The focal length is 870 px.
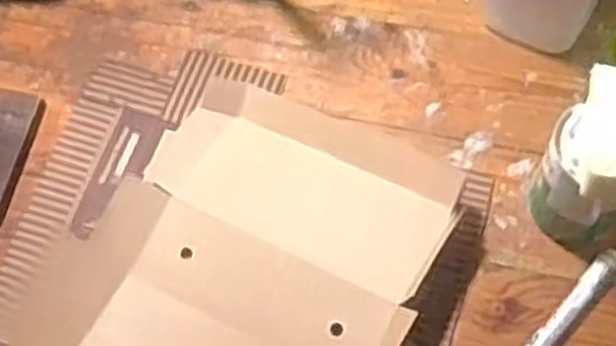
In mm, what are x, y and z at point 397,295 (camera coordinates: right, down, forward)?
(66, 90, 633)

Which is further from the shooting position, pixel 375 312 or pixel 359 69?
pixel 359 69

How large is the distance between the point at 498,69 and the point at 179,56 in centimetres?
27.7

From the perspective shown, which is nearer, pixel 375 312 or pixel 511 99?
pixel 375 312

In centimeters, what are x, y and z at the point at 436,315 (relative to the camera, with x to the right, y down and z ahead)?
(9.7, 10.8, 65.4)

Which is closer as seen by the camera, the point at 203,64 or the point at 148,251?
the point at 148,251

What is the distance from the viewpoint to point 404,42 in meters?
0.766

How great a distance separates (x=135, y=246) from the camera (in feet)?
2.248

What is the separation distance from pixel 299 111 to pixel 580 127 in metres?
0.242

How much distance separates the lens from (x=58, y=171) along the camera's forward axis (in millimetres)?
733

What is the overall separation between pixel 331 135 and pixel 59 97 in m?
0.238

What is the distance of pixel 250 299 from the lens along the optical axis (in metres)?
0.664

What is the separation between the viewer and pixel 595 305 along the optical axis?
660mm

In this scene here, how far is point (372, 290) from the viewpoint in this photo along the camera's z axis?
2.102ft

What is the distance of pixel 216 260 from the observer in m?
0.680

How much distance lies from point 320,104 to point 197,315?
0.209 m

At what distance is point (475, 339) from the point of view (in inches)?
25.43

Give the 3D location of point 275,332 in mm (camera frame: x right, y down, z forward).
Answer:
(-25, 120, 650)

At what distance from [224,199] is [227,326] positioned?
0.341 ft

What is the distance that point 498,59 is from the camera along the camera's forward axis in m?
0.754

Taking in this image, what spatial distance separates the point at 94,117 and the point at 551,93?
387 mm
